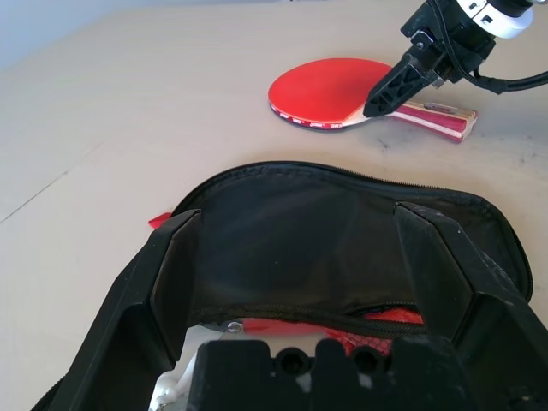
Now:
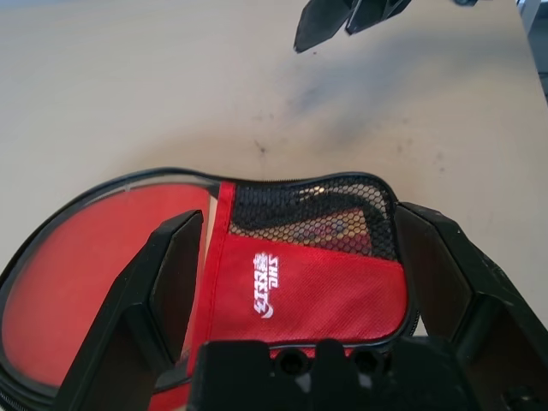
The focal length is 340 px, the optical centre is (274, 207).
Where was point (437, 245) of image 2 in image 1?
on the gripper
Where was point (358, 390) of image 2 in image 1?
on the gripper
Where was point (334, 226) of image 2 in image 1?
hidden
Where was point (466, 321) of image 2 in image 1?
on the gripper
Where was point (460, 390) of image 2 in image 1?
on the gripper
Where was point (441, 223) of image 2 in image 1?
on the gripper
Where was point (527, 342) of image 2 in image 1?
on the gripper
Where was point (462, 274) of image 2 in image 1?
on the gripper
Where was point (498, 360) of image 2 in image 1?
on the gripper
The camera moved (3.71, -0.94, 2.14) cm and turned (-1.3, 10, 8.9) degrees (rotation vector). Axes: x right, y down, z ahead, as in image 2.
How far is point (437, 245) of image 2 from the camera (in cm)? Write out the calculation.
In image 1: it moves with the camera, so can't triangulate
Estimated depth ≈ 8.9 cm
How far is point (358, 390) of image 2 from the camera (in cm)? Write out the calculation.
In image 1: it moves with the camera, so can't triangulate
Estimated depth ≈ 5.5 cm
